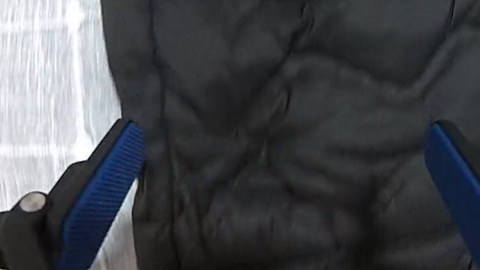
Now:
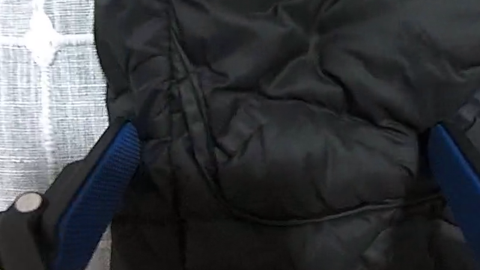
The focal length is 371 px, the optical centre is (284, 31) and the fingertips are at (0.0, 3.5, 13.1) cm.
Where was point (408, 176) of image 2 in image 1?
[336, 236]
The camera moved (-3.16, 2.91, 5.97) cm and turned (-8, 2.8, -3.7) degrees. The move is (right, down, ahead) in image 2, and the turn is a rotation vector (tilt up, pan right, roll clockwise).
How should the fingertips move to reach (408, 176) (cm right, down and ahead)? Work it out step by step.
Match in image 1: (336, 236)
Lens distortion: too large to triangulate
Depth ≈ 10.4 cm
Right of the camera ≈ 3.8 cm
Down from the camera ≈ 4.5 cm
Offset = (right, down, depth) - fingertips = (3.8, 4.5, 10.4) - (0.0, 3.5, 13.1) = (3.8, 1.0, -2.7) cm
Between the fingers? maybe
